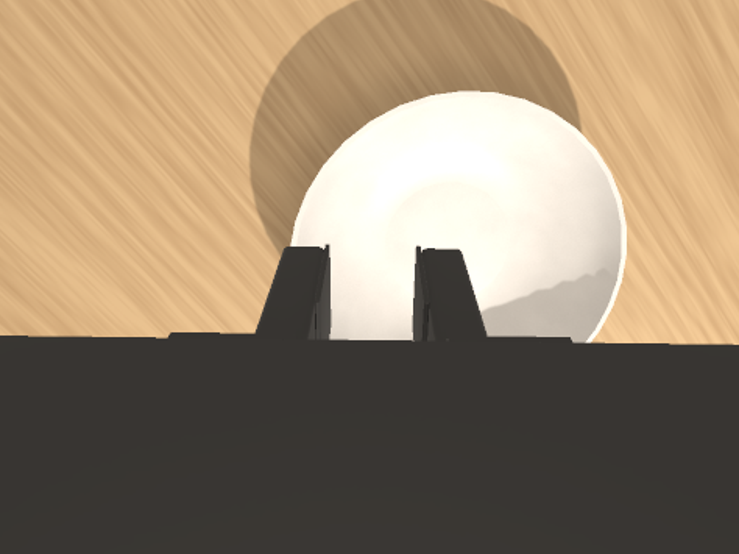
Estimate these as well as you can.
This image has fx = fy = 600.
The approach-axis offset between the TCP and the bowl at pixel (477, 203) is 0.221 metres.
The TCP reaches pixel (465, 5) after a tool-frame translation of 0.052 metres to the right, 0.053 metres up and 0.235 metres forward.
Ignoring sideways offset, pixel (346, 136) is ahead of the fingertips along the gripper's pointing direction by 0.221 metres.
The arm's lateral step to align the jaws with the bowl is 0.063 metres to the right.
